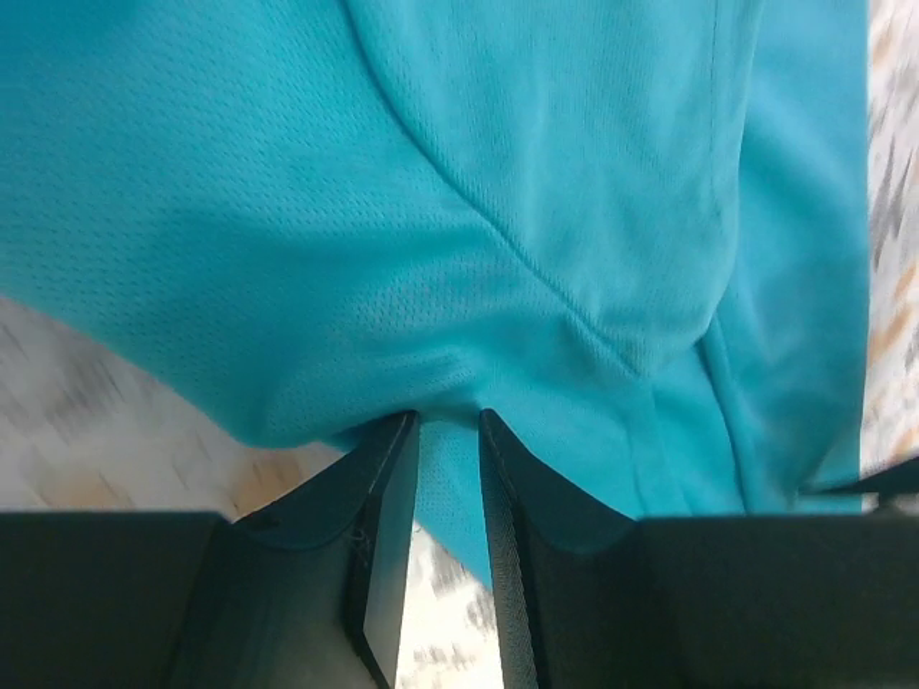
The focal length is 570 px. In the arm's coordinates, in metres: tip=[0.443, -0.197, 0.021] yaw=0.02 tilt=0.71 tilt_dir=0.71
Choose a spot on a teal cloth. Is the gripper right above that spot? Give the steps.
Teal cloth: pixel (333, 214)
Where the gripper would land: (442, 417)
Gap right in the image ≈ -0.027 m
Gap up in the image ≈ 0.058 m
Image right, in the arm's axes = (cos(yaw), sin(yaw)) = (cos(0.02), sin(0.02)) = (1.000, 0.020)
Image up, in the arm's axes = (-sin(yaw), cos(yaw)) = (-0.020, 1.000)
Move = gap right * image right + gap up * image up = -0.027 * (1.000, 0.020) + 0.058 * (-0.020, 1.000) = (-0.028, 0.057) m
Target = tip + move = (0.443, -0.197) + (-0.028, 0.057) = (0.415, -0.140) m
Length of the move = sqrt((-0.028)^2 + 0.057^2) = 0.064 m
Lined up (within 0.02 m)? 0.064 >= 0.02, so no
